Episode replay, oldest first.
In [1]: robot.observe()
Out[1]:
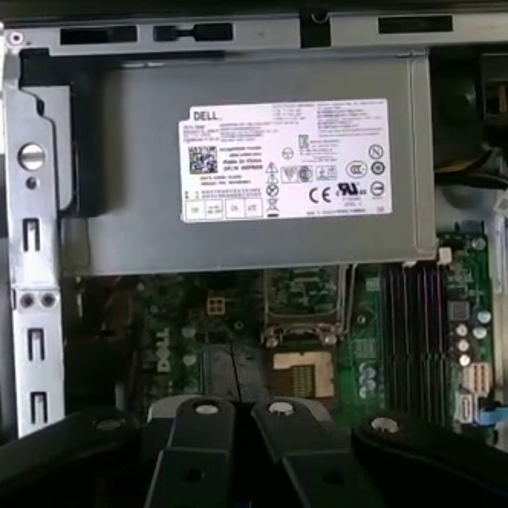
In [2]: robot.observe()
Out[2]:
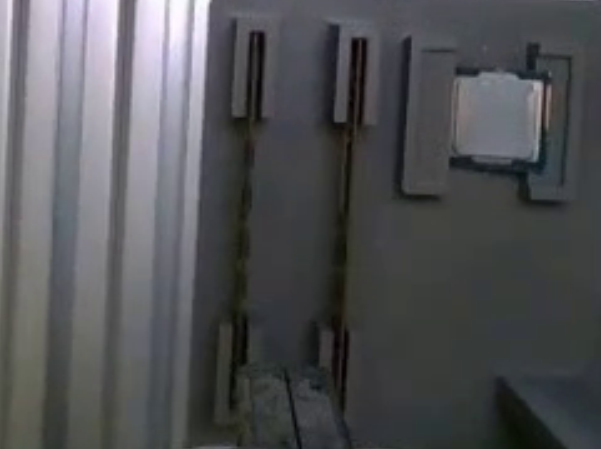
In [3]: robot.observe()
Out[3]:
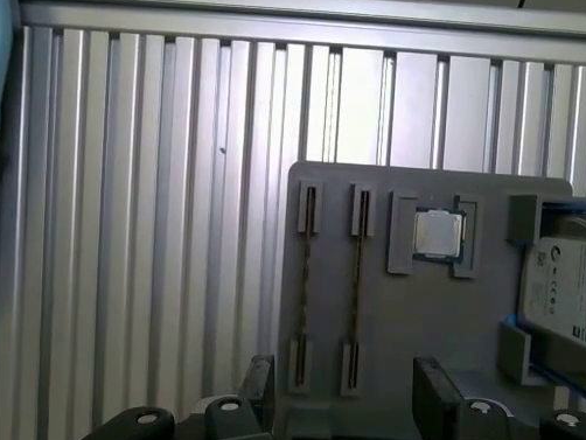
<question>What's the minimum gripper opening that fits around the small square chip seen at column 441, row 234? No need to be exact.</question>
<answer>The span of the small square chip seen at column 441, row 234 from edge to edge is 3 cm.</answer>
